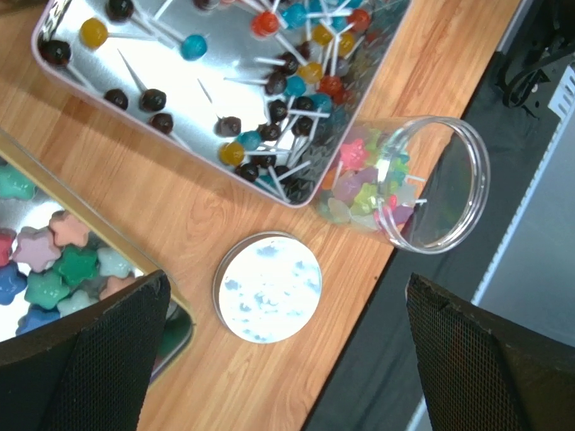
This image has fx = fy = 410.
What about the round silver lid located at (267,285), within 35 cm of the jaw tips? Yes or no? yes
